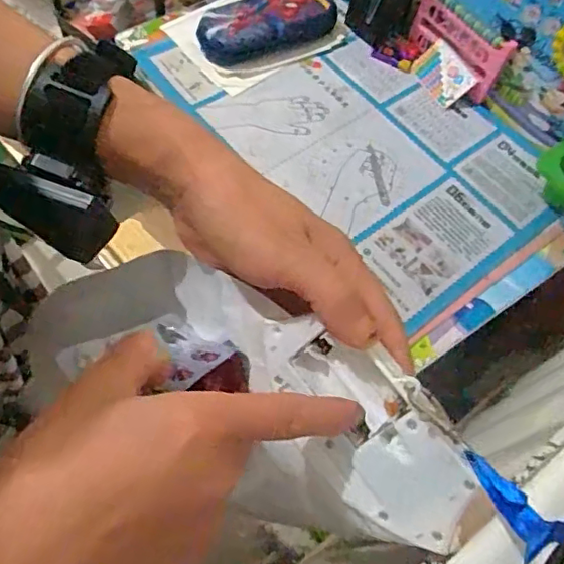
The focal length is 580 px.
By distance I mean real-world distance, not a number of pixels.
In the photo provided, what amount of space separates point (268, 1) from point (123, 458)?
83.3 centimetres

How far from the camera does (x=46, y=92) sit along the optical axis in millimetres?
260

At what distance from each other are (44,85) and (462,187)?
26.62 inches

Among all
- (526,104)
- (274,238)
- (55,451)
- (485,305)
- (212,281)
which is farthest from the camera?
(526,104)

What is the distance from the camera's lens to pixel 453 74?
882mm

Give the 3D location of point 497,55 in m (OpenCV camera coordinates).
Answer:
(0.309, -0.326, 0.828)

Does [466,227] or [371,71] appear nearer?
[466,227]

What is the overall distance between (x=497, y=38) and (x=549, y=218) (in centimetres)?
26.4

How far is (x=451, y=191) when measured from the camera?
2.685 ft

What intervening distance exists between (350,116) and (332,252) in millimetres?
655

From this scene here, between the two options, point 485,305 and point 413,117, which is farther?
point 413,117

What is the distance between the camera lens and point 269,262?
25.1cm

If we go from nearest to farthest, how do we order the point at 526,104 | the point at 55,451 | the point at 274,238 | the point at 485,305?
the point at 55,451 → the point at 274,238 → the point at 485,305 → the point at 526,104

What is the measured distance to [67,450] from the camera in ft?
0.656

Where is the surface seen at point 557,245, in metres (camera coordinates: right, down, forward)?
(0.370, -0.051, 0.799)

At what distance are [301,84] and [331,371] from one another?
0.692 metres

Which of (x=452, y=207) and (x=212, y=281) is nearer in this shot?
(x=212, y=281)

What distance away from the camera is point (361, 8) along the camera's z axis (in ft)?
3.012

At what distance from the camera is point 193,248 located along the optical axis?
291 mm

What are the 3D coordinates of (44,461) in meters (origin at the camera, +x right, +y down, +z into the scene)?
(-0.080, 0.061, 0.197)

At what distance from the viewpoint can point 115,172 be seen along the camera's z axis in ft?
0.897

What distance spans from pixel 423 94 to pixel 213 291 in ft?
2.296

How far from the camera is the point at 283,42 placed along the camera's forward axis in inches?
34.10
